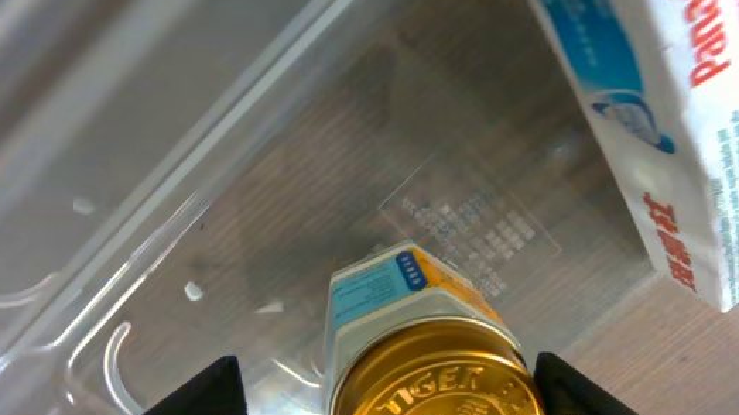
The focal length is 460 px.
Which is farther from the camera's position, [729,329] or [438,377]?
[729,329]

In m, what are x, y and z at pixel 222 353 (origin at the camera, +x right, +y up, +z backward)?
(-0.043, -0.043, -0.137)

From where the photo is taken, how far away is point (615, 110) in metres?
0.081

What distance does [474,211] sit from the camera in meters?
0.131

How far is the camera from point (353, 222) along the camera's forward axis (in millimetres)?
129

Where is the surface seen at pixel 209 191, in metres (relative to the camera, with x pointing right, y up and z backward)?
(-0.042, 0.004, -0.124)

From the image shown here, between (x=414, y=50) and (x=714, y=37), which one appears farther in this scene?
(x=414, y=50)

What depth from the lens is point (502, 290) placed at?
0.139 meters

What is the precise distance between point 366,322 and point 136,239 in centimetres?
7.2

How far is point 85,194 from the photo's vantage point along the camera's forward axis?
0.122 metres

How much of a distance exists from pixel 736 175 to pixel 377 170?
0.261ft

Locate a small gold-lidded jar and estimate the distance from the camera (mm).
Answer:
(433, 400), 79 mm

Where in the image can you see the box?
[701,119]

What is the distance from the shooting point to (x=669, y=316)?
0.146 metres

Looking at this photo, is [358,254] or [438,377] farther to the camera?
[358,254]

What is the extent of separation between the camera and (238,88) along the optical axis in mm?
118

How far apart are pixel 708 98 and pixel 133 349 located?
0.487 feet

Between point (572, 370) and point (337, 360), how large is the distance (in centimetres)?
4.5

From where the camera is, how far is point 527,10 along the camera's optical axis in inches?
4.65
